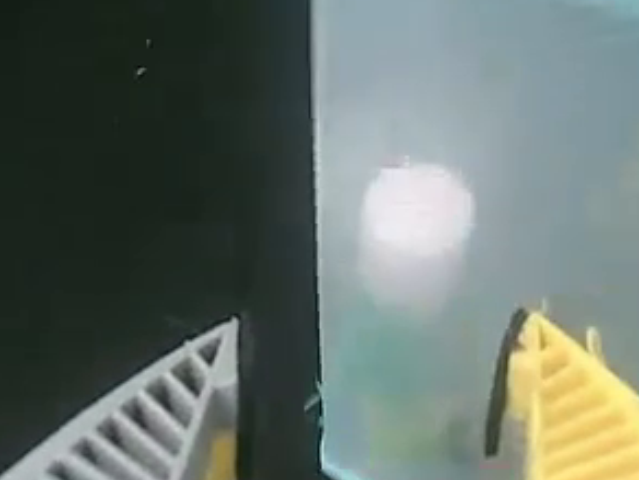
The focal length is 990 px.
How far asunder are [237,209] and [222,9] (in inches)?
3.22

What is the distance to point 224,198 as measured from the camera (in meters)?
0.326

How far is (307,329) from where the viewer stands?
12.10 inches

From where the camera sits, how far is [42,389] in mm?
296

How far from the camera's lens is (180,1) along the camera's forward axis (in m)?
0.361

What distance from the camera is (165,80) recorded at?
0.346 meters

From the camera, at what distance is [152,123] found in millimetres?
338

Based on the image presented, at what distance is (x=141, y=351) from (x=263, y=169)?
7.3 cm

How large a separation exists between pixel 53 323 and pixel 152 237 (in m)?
0.040

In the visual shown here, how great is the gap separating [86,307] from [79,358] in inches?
0.64

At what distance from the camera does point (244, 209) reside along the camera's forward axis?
0.325m

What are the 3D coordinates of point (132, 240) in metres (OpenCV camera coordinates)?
(-0.060, 0.000, 0.319)

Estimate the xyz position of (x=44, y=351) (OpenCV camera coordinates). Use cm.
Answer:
(-8.2, 3.3, 30.1)

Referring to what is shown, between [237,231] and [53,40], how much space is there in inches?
3.95

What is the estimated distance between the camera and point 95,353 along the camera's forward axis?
11.87 inches

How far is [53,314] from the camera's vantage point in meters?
0.306

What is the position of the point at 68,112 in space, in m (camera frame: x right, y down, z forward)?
(-0.085, -0.043, 0.340)
